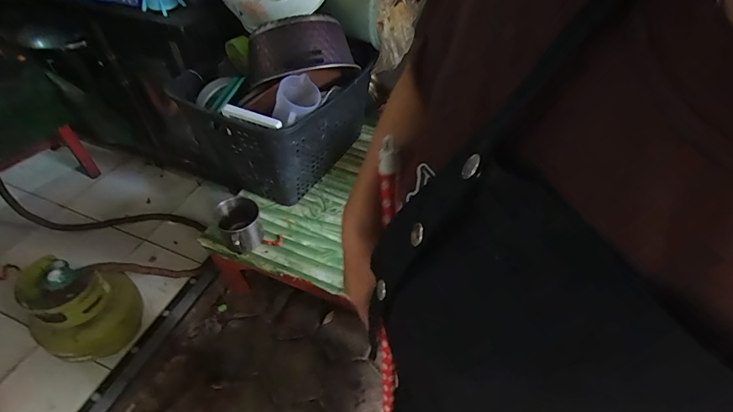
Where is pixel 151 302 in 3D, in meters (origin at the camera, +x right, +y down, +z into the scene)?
(-0.717, 0.322, 1.285)

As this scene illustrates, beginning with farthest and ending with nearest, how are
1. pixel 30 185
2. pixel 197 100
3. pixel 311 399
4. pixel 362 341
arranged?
pixel 30 185 → pixel 362 341 → pixel 311 399 → pixel 197 100

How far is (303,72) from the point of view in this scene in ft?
3.181

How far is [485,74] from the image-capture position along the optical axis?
259 millimetres

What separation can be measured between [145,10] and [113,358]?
100.0 cm

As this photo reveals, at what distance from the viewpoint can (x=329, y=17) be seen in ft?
3.323

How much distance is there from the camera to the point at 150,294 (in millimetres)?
1270

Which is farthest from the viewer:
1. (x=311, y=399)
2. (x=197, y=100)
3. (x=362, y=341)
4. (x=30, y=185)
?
(x=30, y=185)

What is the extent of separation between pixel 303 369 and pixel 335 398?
135 millimetres

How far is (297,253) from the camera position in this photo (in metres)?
1.095

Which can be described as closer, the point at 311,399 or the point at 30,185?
the point at 311,399

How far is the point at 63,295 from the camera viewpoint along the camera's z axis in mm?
992

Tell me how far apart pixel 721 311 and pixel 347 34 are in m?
1.127

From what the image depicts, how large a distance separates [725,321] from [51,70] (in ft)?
5.779

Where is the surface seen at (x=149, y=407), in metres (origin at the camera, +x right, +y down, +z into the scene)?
(-0.621, 0.578, 1.101)

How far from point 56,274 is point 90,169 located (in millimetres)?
735

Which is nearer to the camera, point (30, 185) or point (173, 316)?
point (173, 316)

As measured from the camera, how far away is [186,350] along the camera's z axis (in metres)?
1.205

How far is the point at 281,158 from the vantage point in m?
1.013

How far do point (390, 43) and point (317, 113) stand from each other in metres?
0.322

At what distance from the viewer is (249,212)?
111.4 cm

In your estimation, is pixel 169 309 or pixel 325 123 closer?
pixel 325 123

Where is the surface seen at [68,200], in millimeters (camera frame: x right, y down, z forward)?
(-1177, -23, 1522)
